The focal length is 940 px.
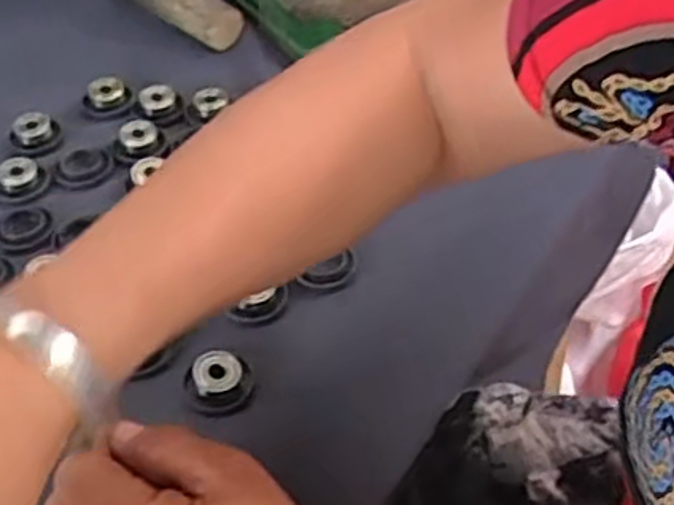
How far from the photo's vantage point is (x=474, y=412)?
510 mm

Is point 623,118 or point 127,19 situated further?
point 127,19

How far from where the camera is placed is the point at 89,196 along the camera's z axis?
0.54 m

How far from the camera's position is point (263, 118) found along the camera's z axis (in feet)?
1.12

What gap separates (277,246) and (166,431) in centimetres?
8.3

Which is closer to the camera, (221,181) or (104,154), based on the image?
(221,181)

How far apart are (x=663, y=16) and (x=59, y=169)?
0.38 metres

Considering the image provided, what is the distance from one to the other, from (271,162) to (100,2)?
402mm

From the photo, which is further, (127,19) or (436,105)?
(127,19)

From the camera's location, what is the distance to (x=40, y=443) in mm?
253

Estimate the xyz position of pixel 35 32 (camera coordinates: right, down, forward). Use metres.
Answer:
(-0.211, -0.154, 0.653)

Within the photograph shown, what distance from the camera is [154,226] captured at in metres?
0.30

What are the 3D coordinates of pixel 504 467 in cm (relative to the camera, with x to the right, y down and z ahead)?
(8.7, 11.1, 48.4)

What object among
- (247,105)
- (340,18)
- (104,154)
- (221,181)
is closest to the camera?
(221,181)

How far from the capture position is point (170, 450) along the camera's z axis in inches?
13.55

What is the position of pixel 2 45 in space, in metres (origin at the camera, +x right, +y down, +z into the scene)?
(-0.232, -0.144, 0.647)

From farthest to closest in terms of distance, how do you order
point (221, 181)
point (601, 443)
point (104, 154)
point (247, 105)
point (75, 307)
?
point (104, 154) → point (601, 443) → point (247, 105) → point (221, 181) → point (75, 307)

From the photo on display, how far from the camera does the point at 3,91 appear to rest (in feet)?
2.02

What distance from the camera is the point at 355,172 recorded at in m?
0.35

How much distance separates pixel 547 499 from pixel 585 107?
0.24 m

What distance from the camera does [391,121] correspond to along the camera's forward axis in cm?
35.6

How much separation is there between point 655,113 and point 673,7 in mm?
40

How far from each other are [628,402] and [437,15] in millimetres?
166
